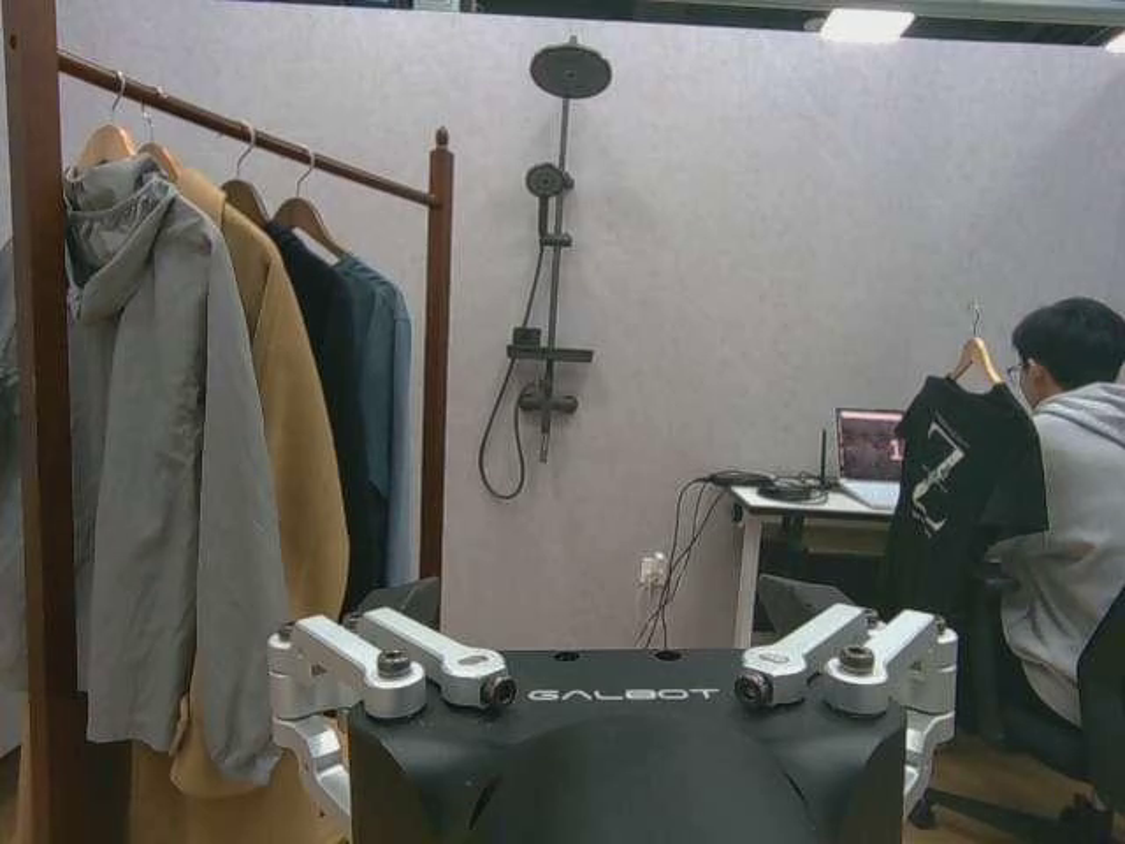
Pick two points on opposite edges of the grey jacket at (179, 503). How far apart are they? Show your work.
Physical size ≈ 59.6 cm
Opposite edges: (171, 182), (184, 697)
Size in pixels = √((184 - 171)² + (697 - 182)²) = 515 px
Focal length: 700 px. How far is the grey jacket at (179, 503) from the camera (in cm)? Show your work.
Depth = focal length · physical size / size in pixels = 700 · 59.6 / 515 = 81.0 cm
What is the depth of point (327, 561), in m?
0.862
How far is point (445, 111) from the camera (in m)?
2.271
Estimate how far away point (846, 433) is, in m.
2.154
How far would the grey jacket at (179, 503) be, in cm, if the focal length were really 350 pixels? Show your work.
Depth = focal length · physical size / size in pixels = 350 · 59.6 / 515 = 40.5 cm
